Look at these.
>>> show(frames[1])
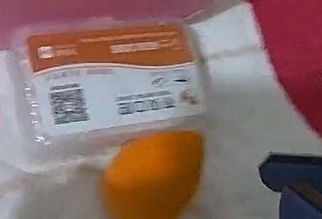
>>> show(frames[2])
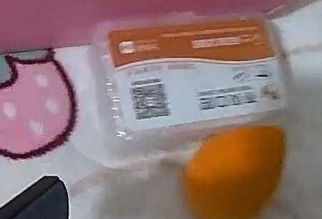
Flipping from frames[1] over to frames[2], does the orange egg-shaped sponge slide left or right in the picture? Right.
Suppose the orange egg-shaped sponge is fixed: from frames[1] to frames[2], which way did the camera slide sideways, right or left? Left.
